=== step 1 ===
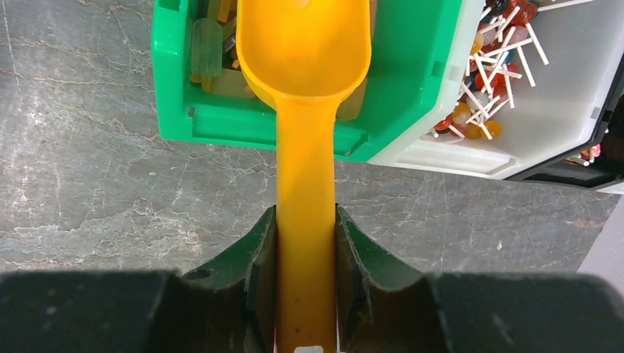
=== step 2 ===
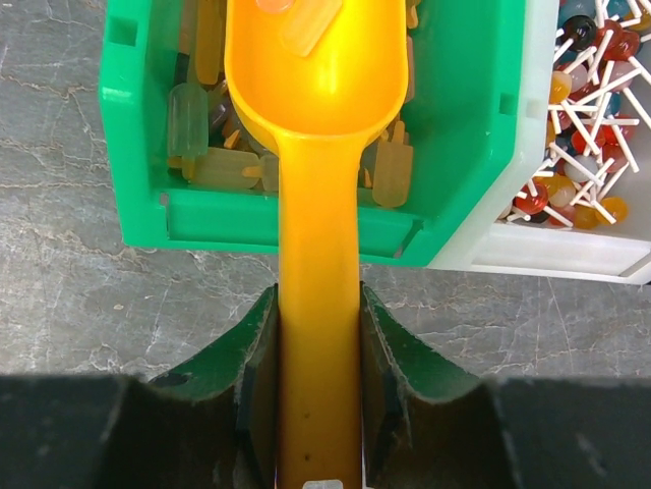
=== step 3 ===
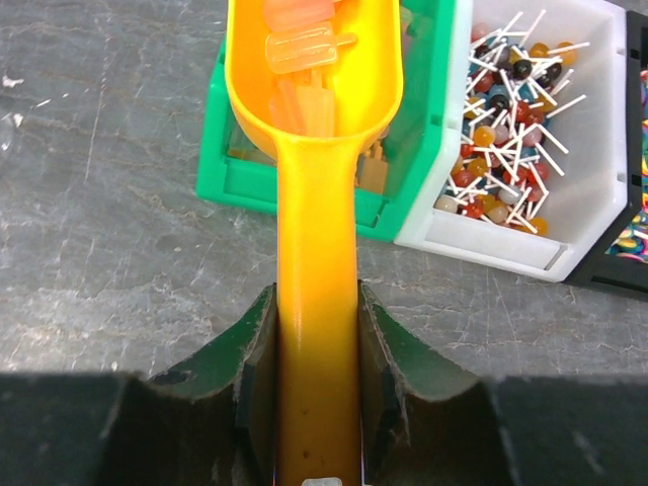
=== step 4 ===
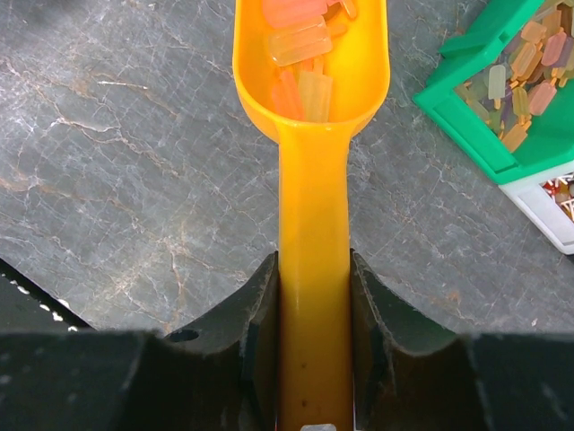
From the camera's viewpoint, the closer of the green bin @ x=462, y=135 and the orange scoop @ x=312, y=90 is the orange scoop.
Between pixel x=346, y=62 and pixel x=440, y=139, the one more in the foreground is pixel x=346, y=62.
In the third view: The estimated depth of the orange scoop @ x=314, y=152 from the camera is 13.1 cm.
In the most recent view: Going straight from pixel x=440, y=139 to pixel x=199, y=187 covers 21.9 cm.
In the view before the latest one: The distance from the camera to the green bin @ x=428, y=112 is 23.5 cm.
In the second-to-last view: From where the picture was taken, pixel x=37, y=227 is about 24.9 cm away.
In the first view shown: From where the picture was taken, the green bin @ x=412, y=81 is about 15.3 cm away.
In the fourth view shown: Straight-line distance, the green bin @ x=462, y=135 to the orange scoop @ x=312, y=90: 20.0 cm.
